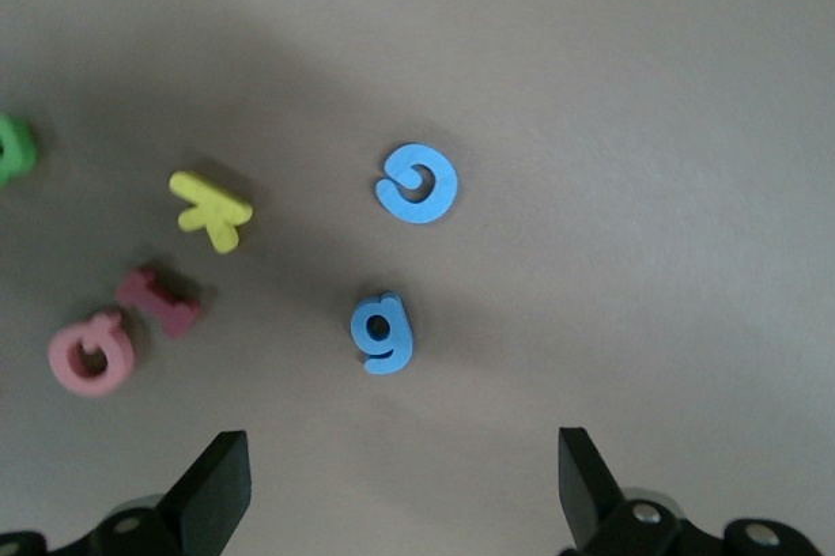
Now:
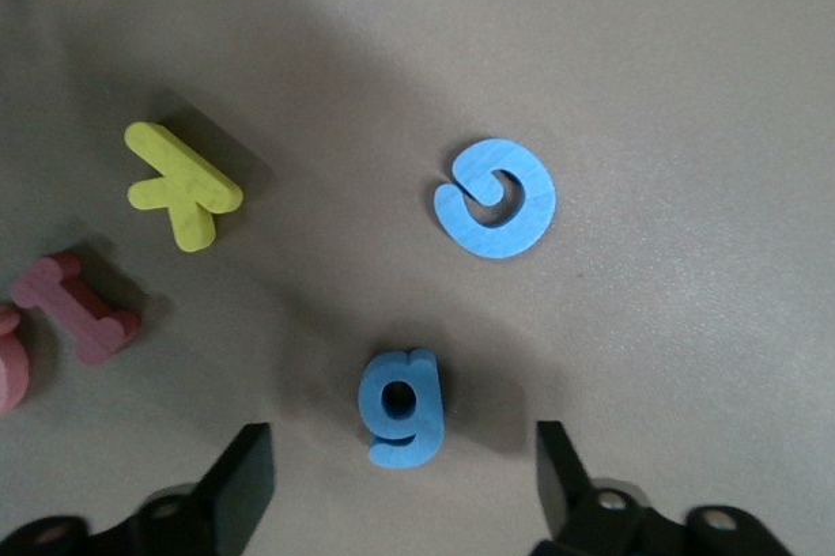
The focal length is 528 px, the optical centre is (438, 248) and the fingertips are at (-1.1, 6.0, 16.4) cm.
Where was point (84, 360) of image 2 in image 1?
[168, 336]
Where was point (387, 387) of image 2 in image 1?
[369, 320]
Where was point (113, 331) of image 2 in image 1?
[184, 313]
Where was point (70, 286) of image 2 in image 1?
[151, 288]
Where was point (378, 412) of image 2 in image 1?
[366, 337]
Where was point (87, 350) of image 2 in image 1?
[168, 328]
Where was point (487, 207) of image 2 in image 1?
[412, 190]
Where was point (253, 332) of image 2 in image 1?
[274, 300]
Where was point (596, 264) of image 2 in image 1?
[496, 216]
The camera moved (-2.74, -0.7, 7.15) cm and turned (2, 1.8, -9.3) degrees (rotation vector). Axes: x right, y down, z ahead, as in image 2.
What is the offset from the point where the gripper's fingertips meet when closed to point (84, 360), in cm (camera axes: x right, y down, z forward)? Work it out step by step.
In image 1: (168, 336)
Lens distortion: small
Corrected for the turn = (168, 336) rotated by (-2, -1.8, 9.3) degrees = (133, 309)
Shift in y = 309 − 360 = -51 px
Pixels from centre = 309 − 248 = 61 px
Depth = (focal length × move down − pixels from centre × move ahead) ÷ shift = (528 × (-0.7) − 61 × 7.15) ÷ (-51) = (-369.6 − 436.15) ÷ (-51) = -805.75 ÷ (-51) = 15.8 cm
Right of the camera = (x − centre x) × depth ÷ focal length = (84 − 438) × 15.8 ÷ 528 = -10.6 cm
Down from the camera = (y − centre y) × depth ÷ focal length = (360 − 248) × 15.8 ÷ 528 = 3.4 cm
Offset = (right, down, depth) − fingertips = (-10.6, 3.4, 15.8) − (-1.1, 6.0, 16.4) = (-9.5, -2.6, -0.6) cm
Would closing now pinch that exact spot? no
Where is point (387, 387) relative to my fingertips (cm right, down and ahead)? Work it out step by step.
In image 1: (369, 320)
Lens distortion: small
Corrected for the turn = (369, 320) rotated by (-2, -1.8, 9.3) degrees = (339, 326)
Shift in y = 326 − 387 = -61 px
Pixels from centre = 326 − 248 = 78 px
Depth = (focal length × move down − pixels from centre × move ahead) ÷ shift = (528 × (-0.7) − 78 × 7.15) ÷ (-61) = (-369.6 − 557.7) ÷ (-61) = -927.3 ÷ (-61) = 15.2 cm
Right of the camera = (x − centre x) × depth ÷ focal length = (387 − 438) × 15.2 ÷ 528 = -1.5 cm
Down from the camera = (y − centre y) × depth ÷ focal length = (387 − 248) × 15.2 ÷ 528 = 4.0 cm
Offset = (right, down, depth) − fingertips = (-1.5, 4.0, 15.2) − (-1.1, 6.0, 16.4) = (-0.4, -2.0, -1.2) cm
Would closing now pinch that exact spot? no
